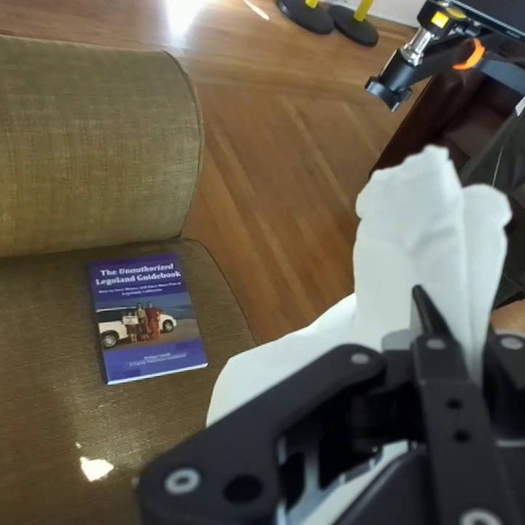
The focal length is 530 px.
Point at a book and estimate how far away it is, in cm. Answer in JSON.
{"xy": [144, 314], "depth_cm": 89.0}
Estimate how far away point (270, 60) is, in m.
2.48
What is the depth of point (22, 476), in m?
0.69
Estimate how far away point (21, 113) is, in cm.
74.7
